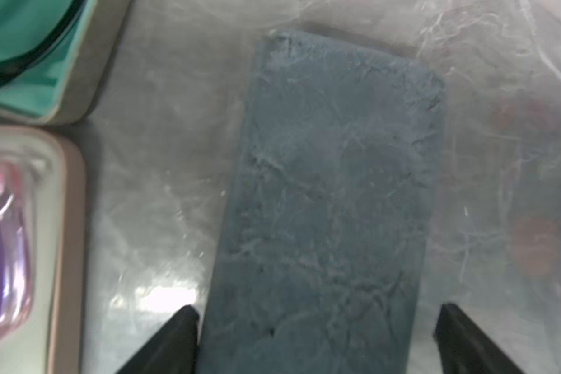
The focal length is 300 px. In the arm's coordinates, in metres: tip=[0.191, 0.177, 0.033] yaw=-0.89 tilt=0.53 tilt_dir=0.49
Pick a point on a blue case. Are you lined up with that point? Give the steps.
Blue case: at (334, 189)
Going straight down, the gripper lands at: (307, 323)
Offset right in the image: about 0.007 m
Offset up in the image: about 0.039 m
Image right, in the arm's axes = (cos(yaw), sin(yaw)) = (cos(-0.89), sin(-0.89)) = (0.629, -0.777)
Image up, in the arm's axes = (-sin(yaw), cos(yaw)) = (0.777, 0.629)
Move = offset right * image right + offset up * image up = 0.007 * (0.629, -0.777) + 0.039 * (0.777, 0.629) = (0.035, 0.019) m
New position = tip + move = (0.191, 0.177) + (0.035, 0.019) = (0.226, 0.196) m
Distance to move = sqrt(0.035^2 + 0.019^2) = 0.040 m
Lined up (within 0.02 m)? 0.040 >= 0.02, so no
